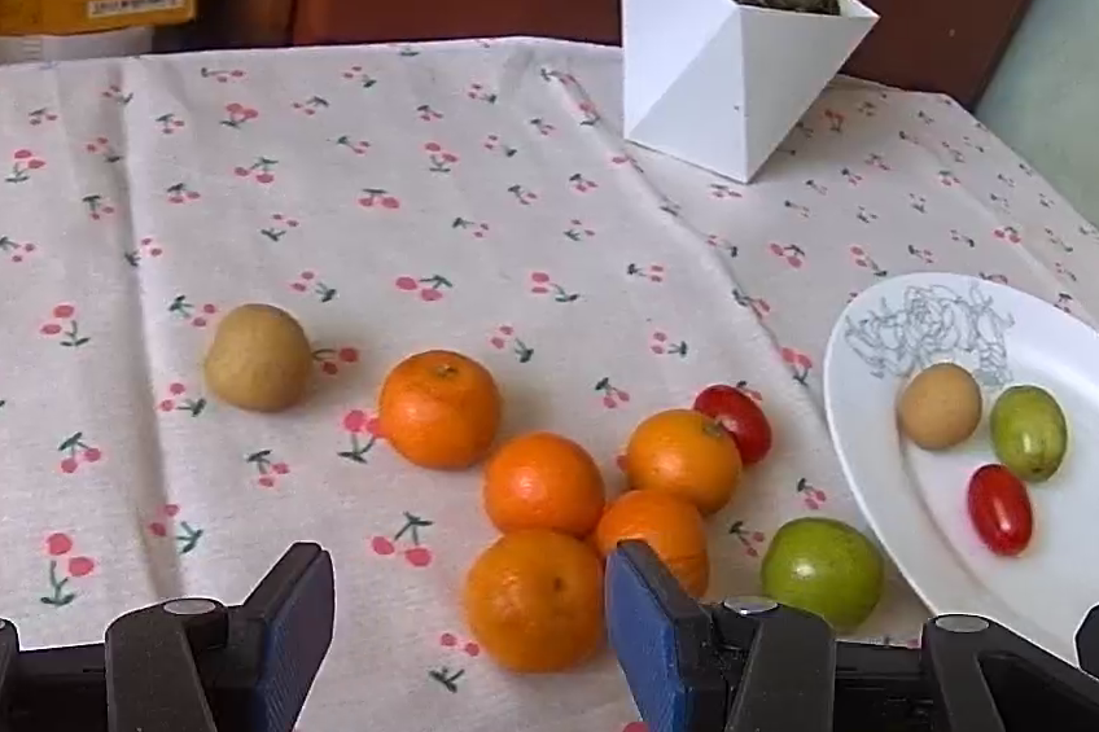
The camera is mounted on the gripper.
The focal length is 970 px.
cherry tomato pixel: (734, 419)
white angular plant pot pixel: (739, 73)
brown fruit (x, y): (259, 358)
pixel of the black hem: not in this picture
the green fruit at (824, 570) distance from viewpoint: 8.8 inches
